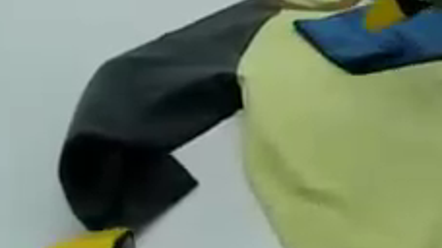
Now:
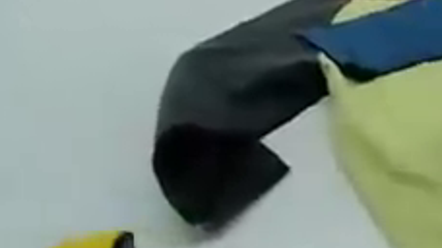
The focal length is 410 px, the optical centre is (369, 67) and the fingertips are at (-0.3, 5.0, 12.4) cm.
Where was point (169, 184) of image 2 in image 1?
[75, 195]
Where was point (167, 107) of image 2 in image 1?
[80, 116]
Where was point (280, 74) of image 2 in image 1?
[196, 86]
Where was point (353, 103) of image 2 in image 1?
[266, 117]
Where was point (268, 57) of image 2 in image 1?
[187, 68]
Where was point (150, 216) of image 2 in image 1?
[54, 228]
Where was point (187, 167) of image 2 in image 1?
[94, 179]
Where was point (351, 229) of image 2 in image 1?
out of view
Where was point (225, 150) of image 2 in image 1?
[133, 162]
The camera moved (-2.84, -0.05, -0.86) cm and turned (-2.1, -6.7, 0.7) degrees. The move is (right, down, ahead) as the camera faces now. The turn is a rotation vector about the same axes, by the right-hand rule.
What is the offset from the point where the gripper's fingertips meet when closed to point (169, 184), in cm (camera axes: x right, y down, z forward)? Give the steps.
In image 1: (75, 195)
Lens distortion: too large to triangulate
Depth ≈ 20.4 cm
Right of the camera ≈ -11.2 cm
Down from the camera ≈ 6.6 cm
Offset = (right, down, depth) − fingertips = (-11.2, 6.6, 20.4) − (-0.3, 5.0, 12.4) = (-10.9, 1.6, 8.0) cm
Would the fingertips close on that exact spot? no
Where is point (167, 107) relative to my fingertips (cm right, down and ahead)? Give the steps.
In image 1: (80, 116)
Lens distortion: too large to triangulate
Depth ≈ 24.6 cm
Right of the camera ≈ -13.3 cm
Down from the camera ≈ 2.7 cm
Offset = (right, down, depth) − fingertips = (-13.3, 2.7, 24.6) − (-0.3, 5.0, 12.4) = (-13.0, -2.3, 12.2) cm
Would the fingertips close on that exact spot? no
